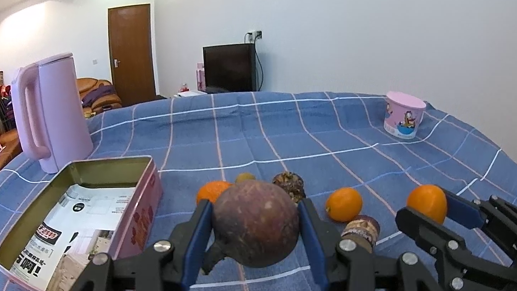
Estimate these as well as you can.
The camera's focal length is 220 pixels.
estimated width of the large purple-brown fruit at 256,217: 4.3 centimeters
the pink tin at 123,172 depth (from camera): 25.1 centimeters
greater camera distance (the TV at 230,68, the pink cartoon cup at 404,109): the TV
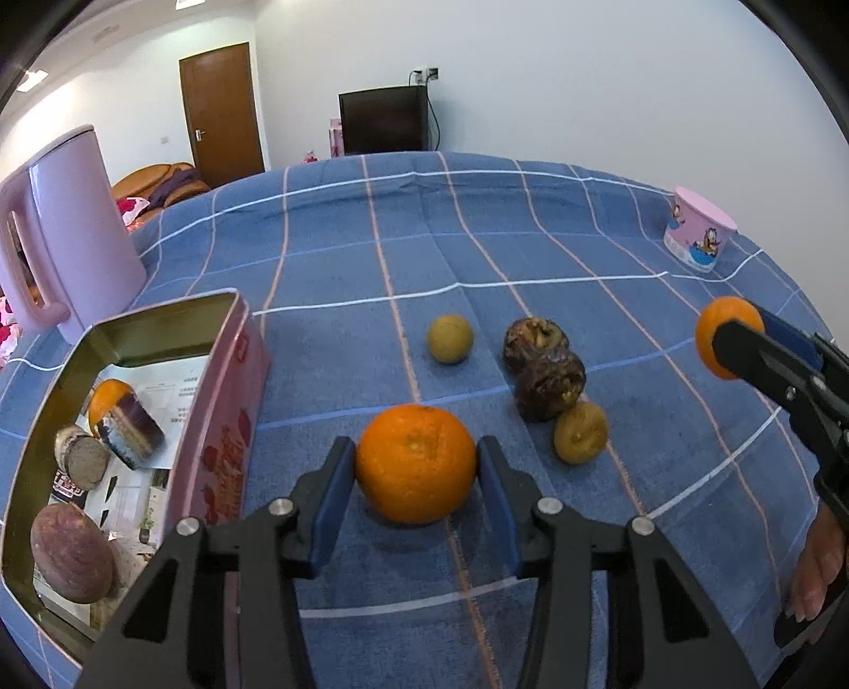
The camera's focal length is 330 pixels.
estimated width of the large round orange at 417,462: 4.2 centimeters
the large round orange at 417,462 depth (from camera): 10.1 centimeters
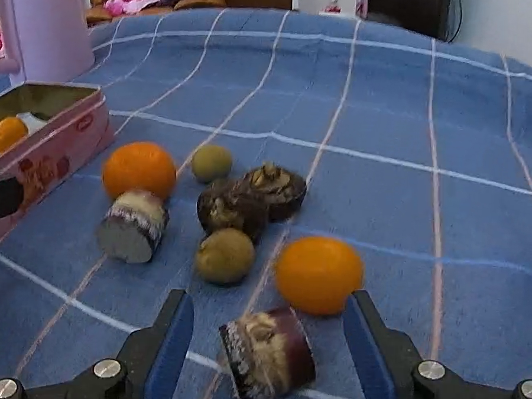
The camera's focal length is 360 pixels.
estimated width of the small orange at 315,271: 3.9 centimeters
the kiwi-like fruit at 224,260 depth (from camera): 16.7 centimeters
